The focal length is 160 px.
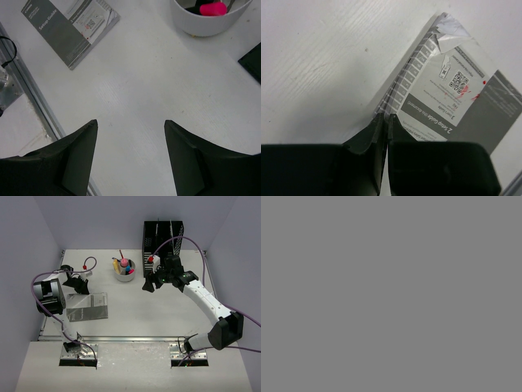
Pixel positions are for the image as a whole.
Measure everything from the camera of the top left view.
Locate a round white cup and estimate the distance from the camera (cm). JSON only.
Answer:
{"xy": [207, 20], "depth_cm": 26.6}

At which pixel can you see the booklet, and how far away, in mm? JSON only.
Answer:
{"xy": [69, 28], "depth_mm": 423}

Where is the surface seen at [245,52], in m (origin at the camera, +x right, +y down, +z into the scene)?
(0.232, -0.096, 0.325)

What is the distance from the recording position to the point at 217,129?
0.33 meters

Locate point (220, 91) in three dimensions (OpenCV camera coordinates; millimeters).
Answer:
(183, -15, 331)

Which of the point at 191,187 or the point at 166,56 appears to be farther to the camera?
the point at 166,56

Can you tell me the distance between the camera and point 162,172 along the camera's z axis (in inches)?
13.64

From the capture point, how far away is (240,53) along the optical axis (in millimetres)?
327

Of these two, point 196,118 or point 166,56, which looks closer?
point 196,118

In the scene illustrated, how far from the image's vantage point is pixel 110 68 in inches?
15.51

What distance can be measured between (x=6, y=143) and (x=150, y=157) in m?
0.41

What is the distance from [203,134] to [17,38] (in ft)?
1.88

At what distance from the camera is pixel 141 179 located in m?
0.36

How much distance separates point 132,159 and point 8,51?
18.94 inches

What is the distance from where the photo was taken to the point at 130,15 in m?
0.39

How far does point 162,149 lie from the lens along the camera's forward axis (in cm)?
35.0

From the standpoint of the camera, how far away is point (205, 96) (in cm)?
33.7

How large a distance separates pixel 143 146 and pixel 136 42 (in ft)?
0.80

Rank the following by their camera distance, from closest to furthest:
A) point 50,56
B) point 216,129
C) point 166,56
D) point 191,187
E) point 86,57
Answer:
point 191,187, point 216,129, point 166,56, point 86,57, point 50,56
